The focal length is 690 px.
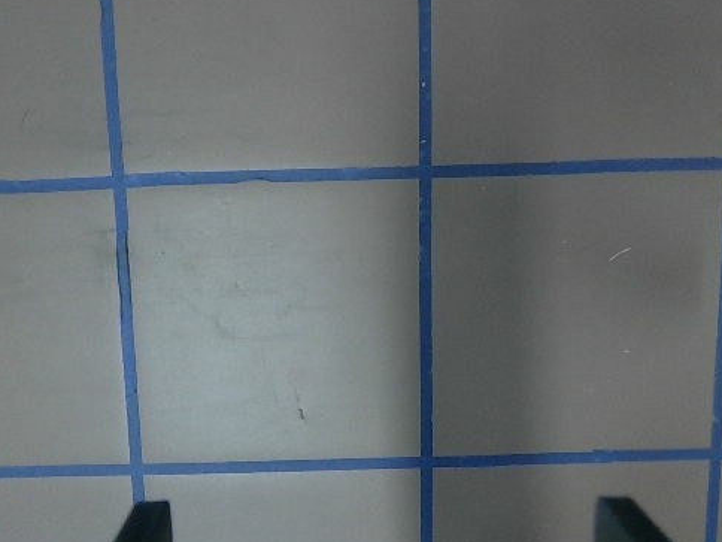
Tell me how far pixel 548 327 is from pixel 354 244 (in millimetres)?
171

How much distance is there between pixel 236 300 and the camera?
0.55 meters

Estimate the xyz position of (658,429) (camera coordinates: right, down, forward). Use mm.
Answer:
(245, 130, 582)

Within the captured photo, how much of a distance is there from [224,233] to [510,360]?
0.827 feet

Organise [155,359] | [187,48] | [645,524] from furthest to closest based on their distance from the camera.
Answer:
1. [155,359]
2. [187,48]
3. [645,524]

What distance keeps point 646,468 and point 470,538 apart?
15.7cm

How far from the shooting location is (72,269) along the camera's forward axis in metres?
0.54

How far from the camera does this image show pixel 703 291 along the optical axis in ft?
1.86

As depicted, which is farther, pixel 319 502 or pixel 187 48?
pixel 319 502

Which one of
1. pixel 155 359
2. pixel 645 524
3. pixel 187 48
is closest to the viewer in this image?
pixel 645 524

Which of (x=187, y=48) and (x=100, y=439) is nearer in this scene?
(x=187, y=48)

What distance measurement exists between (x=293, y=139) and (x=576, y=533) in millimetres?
403

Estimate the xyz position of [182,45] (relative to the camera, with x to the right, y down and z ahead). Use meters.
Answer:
(-0.136, -0.172, 0.517)

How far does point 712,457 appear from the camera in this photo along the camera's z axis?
0.59 meters

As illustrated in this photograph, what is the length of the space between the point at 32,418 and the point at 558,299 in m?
0.44

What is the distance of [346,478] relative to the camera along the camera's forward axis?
1.888 ft

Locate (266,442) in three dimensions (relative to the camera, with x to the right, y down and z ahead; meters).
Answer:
(-0.078, 0.141, 0.567)

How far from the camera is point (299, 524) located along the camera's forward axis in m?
0.58

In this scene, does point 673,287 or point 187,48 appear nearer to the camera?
point 187,48

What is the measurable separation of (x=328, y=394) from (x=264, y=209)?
159 millimetres

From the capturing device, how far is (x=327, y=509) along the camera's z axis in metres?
0.58

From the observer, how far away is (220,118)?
20.75 inches

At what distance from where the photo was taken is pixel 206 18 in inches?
20.30
